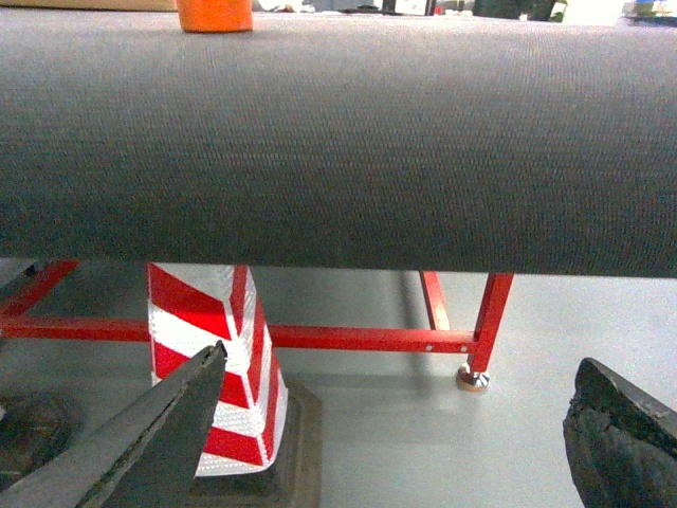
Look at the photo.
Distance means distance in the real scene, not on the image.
[request] how far away is point x=273, y=420 from point x=212, y=492
[reply] around 16.1 cm
[request] how far away is point x=195, y=205 from point x=377, y=245
[reply] around 6.7 cm
[request] how far away is point x=127, y=76 from point x=617, y=422
[reply] around 19.6 cm
[request] From the camera, how far is point x=212, y=492?
[reply] around 73.2 cm
[request] What's the z-distance of point x=273, y=420 from the camera?
[reply] around 74.7 cm
[request] From the viewpoint of this shot, is point x=617, y=422 under 11 cm away? Write 1 for yes and 0 for no.
[reply] 1
[request] I'm checking: point x=127, y=76 further than 31 cm from the camera? Write 1 for yes and 0 for no.
[reply] 0
[request] Distance from camera to point x=377, y=245: does it exceed 20 cm? Write 1 for yes and 0 for no.
[reply] 0
